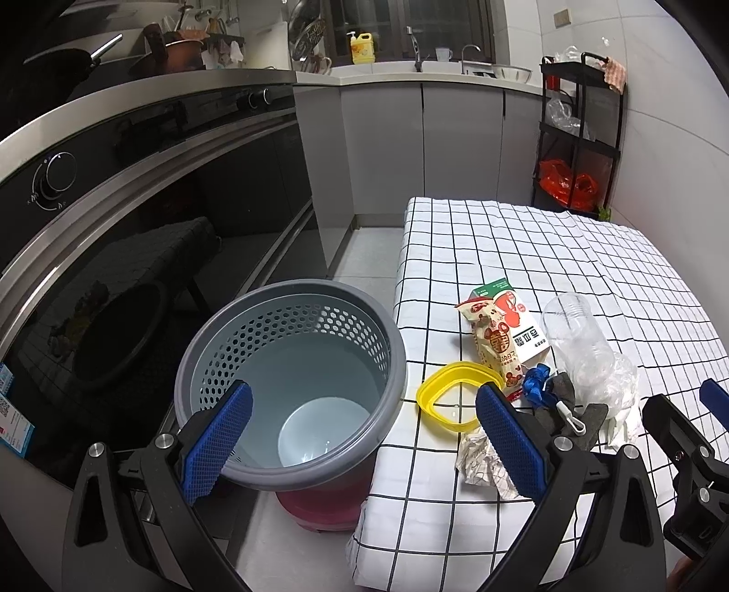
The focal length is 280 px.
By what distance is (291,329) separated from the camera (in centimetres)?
41.1

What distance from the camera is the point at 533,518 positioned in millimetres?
40

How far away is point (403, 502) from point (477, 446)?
78mm

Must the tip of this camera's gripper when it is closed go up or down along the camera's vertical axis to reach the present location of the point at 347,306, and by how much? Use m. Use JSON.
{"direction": "up", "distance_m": 0.033}

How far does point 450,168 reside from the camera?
1.11 m

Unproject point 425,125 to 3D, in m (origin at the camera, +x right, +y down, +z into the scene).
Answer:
(0.258, -0.766, 1.000)

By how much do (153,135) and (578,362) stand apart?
1.967 feet

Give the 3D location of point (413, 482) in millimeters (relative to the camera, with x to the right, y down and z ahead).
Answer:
(40, 146, 195)

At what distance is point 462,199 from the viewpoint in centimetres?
119.8

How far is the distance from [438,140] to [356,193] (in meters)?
0.47

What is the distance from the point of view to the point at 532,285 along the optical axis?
358mm

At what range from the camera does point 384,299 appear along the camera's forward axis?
100.8 centimetres

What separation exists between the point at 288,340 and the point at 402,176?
3.430 feet

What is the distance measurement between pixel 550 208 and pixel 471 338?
99.2cm

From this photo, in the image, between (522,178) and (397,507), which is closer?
(397,507)

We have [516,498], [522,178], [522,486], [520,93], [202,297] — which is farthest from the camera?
[522,178]

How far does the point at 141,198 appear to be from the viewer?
0.25 metres

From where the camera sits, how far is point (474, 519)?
0.526 ft

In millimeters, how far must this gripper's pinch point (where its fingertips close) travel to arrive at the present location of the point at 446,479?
143

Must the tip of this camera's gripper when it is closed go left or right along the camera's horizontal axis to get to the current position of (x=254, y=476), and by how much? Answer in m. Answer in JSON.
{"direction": "left", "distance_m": 0.091}

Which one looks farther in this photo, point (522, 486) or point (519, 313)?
point (519, 313)

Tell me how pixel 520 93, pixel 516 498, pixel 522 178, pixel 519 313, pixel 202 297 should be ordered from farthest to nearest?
pixel 522 178
pixel 520 93
pixel 202 297
pixel 519 313
pixel 516 498

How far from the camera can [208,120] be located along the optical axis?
0.33 m

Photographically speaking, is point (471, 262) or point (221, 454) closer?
point (221, 454)

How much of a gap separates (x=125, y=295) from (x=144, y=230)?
0.09 meters

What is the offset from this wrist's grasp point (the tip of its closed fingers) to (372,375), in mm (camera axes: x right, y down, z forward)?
(11, 67, 265)

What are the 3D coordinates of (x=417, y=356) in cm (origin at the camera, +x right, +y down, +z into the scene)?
(5.6, 5.4, 28.9)
